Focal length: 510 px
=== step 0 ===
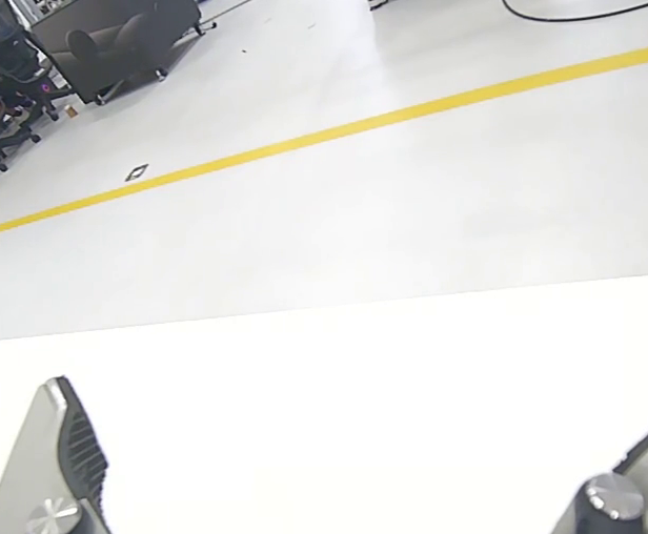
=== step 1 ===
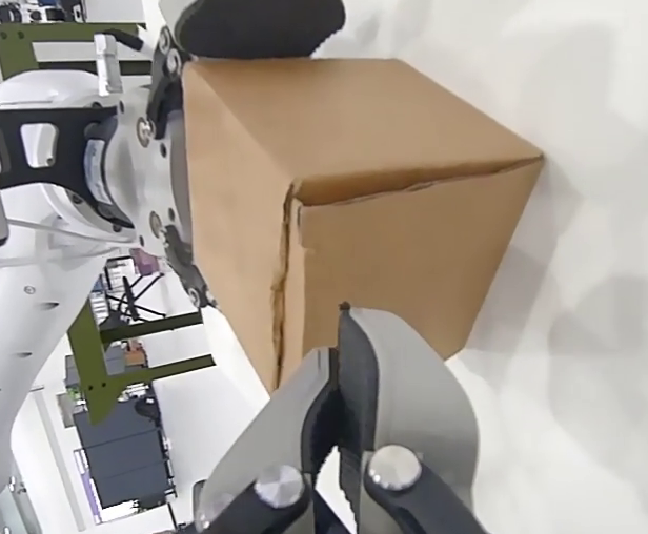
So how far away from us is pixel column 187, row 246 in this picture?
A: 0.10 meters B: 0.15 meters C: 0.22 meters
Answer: C: 0.22 meters
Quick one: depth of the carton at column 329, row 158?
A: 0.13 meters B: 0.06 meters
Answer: A: 0.13 meters
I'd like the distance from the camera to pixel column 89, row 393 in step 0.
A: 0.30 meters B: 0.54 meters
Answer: B: 0.54 meters
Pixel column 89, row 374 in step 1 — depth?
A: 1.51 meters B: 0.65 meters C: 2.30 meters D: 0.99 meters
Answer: D: 0.99 meters
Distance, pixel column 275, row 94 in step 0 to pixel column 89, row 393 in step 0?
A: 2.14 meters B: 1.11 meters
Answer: A: 2.14 meters
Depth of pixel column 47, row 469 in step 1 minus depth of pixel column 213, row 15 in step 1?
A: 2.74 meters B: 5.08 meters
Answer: B: 5.08 meters
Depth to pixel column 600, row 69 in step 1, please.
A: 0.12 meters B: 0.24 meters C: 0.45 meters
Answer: A: 0.12 meters
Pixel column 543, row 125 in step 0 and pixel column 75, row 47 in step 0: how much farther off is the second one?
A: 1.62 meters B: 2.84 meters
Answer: A: 1.62 meters
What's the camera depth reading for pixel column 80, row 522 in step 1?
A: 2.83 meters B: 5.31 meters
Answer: B: 5.31 meters
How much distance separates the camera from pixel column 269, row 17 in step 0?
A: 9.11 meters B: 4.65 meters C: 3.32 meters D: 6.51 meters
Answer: C: 3.32 meters
